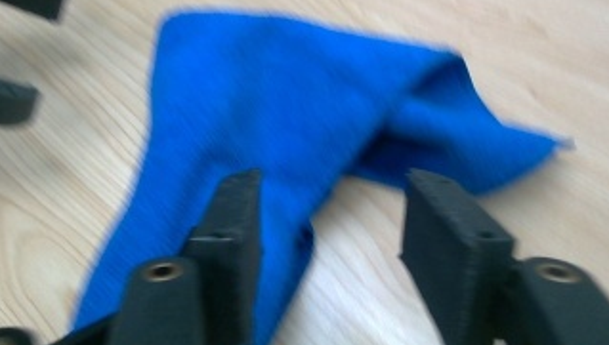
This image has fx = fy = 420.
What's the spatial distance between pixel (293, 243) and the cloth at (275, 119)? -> 0.061 m
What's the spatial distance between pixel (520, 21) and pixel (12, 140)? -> 0.306 m
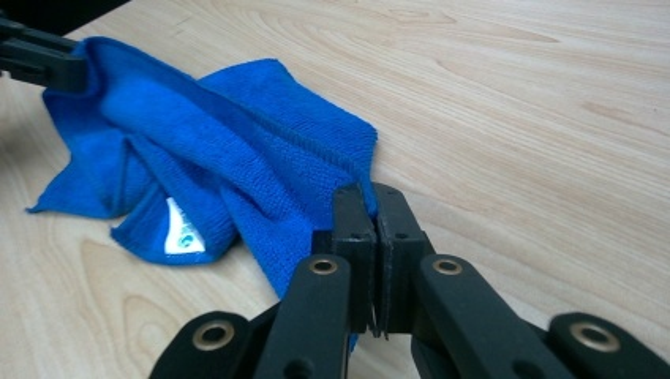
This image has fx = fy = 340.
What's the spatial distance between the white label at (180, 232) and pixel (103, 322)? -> 0.052 m
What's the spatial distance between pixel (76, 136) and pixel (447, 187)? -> 0.244 m
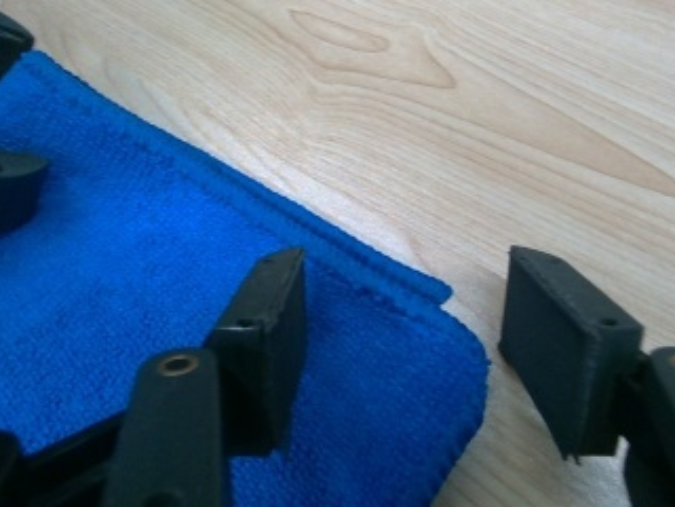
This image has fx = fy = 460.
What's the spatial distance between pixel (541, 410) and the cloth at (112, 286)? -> 0.090 m
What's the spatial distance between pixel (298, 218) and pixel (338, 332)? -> 0.029 m
